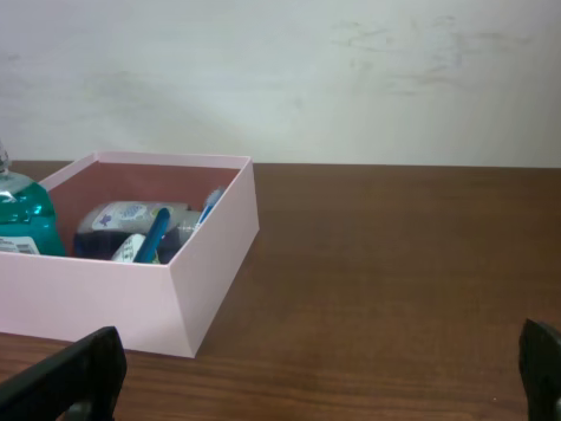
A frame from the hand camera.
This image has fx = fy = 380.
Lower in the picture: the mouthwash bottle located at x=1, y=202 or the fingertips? the fingertips
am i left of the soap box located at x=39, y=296 no
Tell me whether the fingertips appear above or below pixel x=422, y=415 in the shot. above
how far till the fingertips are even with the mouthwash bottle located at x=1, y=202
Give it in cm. 16.8 centimeters
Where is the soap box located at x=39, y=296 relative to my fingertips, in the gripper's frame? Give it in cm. left 20.4 centimeters, down 11.0 centimeters, forward 16.0 centimeters
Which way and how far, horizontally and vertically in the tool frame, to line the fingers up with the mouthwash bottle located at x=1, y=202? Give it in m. left 0.214 meters, down 0.036 meters
